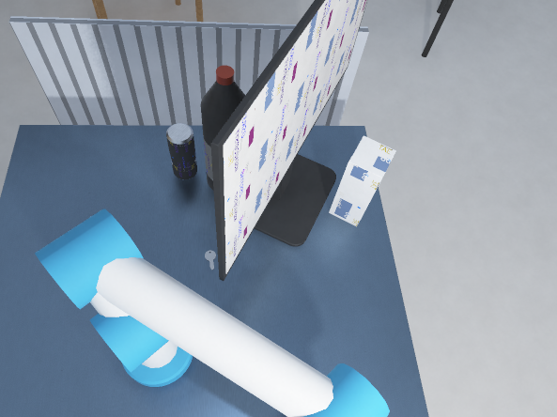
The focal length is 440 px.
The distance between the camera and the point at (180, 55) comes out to 111.9 cm.
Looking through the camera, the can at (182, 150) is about 89.0 cm away.
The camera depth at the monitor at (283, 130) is 65.2 cm.
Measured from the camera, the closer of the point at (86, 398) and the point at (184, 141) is the point at (86, 398).
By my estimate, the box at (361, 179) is 83.5 cm from the camera.
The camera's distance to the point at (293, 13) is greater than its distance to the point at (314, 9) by 173.8 cm.
